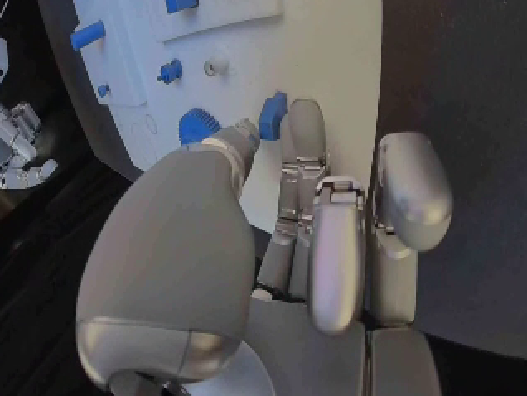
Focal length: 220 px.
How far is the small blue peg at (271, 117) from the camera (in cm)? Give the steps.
Real size ≈ 3.0 cm
Edges: (265, 140), (280, 91)
Size in the image = √((280 − 265)² + (140 − 91)²) = 51 px
Depth = focal length × real size / size in the image = 220 × 3.0 / 51 = 12.9 cm
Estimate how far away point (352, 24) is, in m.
0.10
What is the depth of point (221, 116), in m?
0.19
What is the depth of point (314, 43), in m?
0.11
